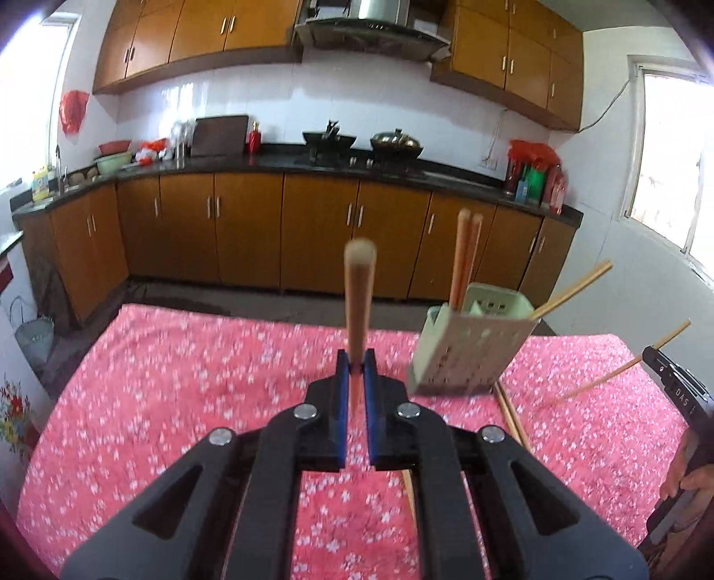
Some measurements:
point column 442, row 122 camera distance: 5.3 feet
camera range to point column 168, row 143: 4.8 feet
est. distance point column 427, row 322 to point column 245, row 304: 4.6 feet
